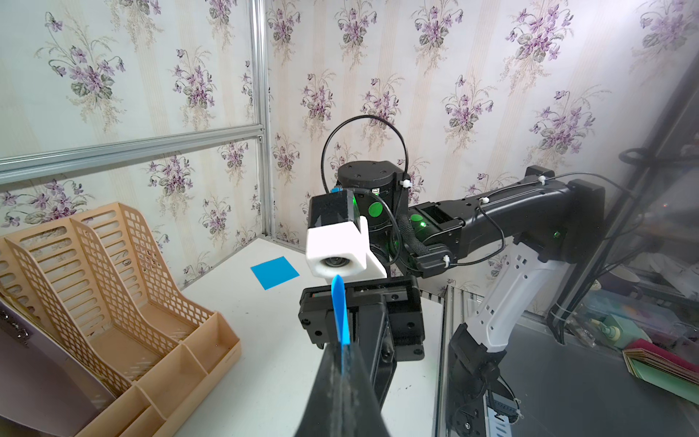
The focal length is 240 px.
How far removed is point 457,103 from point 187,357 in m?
0.83

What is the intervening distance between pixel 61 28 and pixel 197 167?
0.34m

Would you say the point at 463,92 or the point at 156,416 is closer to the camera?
the point at 156,416

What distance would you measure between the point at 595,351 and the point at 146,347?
3.683 feet

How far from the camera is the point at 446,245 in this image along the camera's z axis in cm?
29.6

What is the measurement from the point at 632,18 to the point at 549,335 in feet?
2.34

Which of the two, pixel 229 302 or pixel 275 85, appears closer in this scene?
pixel 229 302

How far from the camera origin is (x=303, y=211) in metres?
0.98

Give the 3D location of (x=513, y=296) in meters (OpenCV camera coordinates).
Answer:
(0.288, 0.131, 0.419)

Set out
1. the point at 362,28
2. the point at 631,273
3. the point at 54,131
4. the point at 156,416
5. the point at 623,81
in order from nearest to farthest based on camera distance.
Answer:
the point at 156,416 → the point at 54,131 → the point at 623,81 → the point at 362,28 → the point at 631,273

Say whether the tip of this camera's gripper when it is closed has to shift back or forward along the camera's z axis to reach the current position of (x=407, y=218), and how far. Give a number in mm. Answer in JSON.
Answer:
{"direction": "forward", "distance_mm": 168}

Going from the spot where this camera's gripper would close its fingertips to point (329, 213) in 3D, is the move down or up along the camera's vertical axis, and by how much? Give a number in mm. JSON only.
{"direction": "up", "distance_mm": 51}

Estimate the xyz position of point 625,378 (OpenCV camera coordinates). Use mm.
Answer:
(688, 374, 600)

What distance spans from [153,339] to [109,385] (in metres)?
0.09

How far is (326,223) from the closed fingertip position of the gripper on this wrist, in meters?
0.08

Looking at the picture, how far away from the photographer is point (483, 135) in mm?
658

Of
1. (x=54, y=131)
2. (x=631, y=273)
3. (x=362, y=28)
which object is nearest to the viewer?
(x=54, y=131)

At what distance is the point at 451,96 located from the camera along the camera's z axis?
0.66 metres

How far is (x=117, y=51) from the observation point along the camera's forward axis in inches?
19.61

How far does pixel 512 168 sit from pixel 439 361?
50.4 centimetres

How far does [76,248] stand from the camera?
1.596 feet

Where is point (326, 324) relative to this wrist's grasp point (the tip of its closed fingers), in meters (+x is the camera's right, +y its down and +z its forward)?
(-0.016, 0.036, 0.111)

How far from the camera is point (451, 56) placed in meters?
0.63

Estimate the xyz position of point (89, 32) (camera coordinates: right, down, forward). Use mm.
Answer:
(-479, -322, 458)

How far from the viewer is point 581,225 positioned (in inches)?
13.20

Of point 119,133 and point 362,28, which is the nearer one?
point 119,133

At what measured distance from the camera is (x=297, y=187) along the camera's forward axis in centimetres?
94.8
